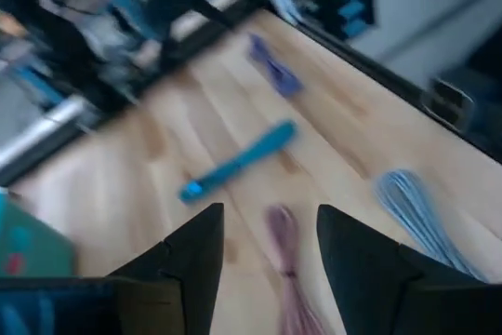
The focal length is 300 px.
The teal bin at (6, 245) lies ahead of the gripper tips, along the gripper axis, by 7 inches.
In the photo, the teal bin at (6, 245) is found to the left of the gripper.
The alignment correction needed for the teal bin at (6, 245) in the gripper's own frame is 11 inches left and 5 inches down.
